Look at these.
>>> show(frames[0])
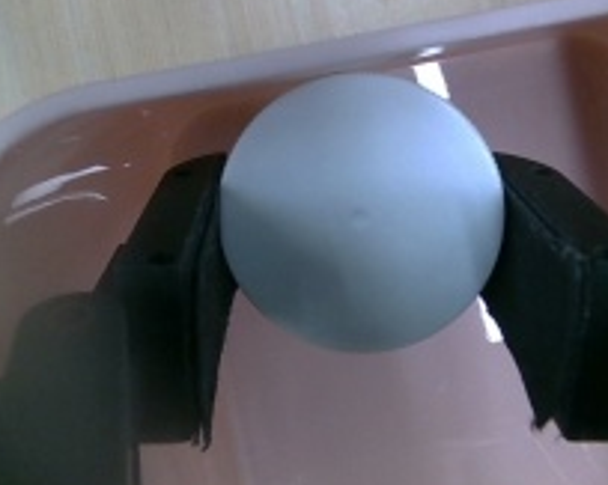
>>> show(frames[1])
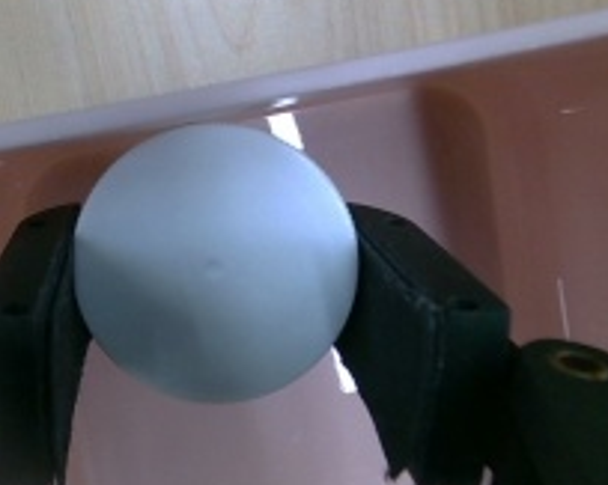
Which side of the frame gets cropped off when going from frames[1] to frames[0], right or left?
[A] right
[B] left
A
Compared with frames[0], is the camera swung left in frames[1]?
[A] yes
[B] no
B
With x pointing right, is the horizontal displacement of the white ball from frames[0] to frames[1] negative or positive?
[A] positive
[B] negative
B
